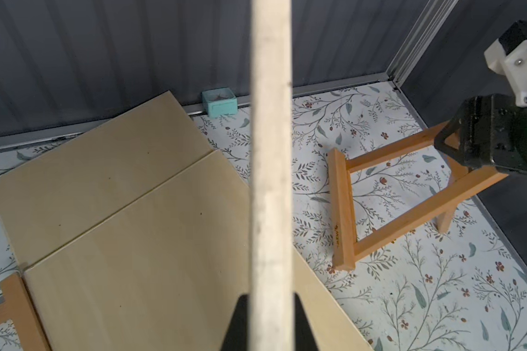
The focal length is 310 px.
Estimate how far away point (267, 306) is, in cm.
6.2
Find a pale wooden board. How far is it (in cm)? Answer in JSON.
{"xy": [64, 192], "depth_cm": 44.9}
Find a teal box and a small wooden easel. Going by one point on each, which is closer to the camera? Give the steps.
Teal box: at (218, 99), depth ≈ 60.7 cm
Small wooden easel: at (467, 182), depth ≈ 37.0 cm
Comparison: 37.0 < 60.7
Answer: small wooden easel
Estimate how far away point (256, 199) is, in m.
0.06
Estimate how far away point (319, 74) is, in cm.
72.3
